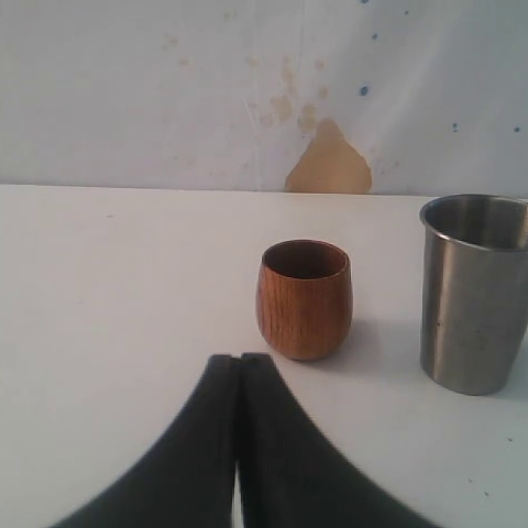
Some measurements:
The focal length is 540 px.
How far is it from the tumbler at (x=484, y=290) over to the wooden cup at (x=306, y=300)?
Options: 11.7 cm | 4.6 cm | 7.4 cm | 2.9 cm
11.7 cm
How broad is the wooden cup at (x=306, y=300)?
Options: 7.2 cm | 4.4 cm
7.2 cm
For this image, determine the depth of the wooden cup at (x=306, y=300).
Options: 81.3 cm | 39.5 cm | 167.3 cm
39.5 cm
How far away from the viewer does the tumbler at (x=484, y=290) sit?
Options: 70.2 cm | 49.2 cm | 34.5 cm | 24.1 cm
34.5 cm
